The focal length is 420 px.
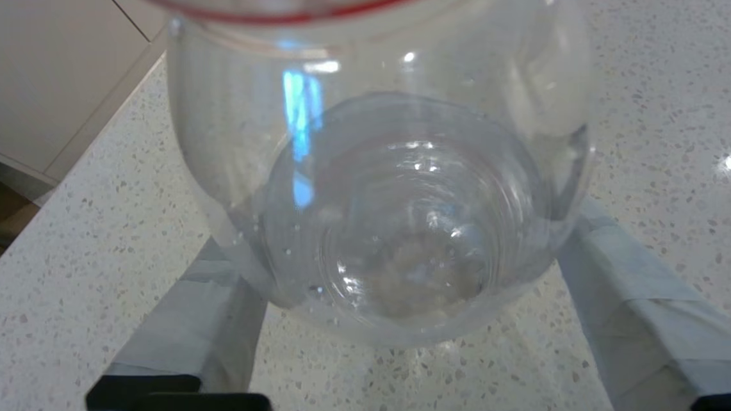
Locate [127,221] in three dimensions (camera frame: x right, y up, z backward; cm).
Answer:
(-13.0, -0.9, -22.9)

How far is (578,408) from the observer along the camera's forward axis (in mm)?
172

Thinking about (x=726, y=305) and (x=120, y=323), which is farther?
(x=120, y=323)

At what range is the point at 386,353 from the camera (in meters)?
0.190

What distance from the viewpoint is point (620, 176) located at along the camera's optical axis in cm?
19.8

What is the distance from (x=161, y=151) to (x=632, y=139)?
0.249 meters

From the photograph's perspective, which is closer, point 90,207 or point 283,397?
point 283,397

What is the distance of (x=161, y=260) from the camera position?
21.9cm

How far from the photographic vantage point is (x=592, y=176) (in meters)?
0.198

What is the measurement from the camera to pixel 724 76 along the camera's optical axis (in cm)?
20.5

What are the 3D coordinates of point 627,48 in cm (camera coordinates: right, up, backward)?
(13.8, 8.3, -21.7)

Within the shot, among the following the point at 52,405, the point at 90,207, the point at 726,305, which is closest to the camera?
the point at 726,305

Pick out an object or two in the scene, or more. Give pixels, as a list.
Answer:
- water bottle (378,194)

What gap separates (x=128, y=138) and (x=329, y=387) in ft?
0.587

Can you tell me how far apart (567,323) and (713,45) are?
0.541 ft

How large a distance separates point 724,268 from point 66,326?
1.042 ft

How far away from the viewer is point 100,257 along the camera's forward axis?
226 mm

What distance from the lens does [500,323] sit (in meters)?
0.186
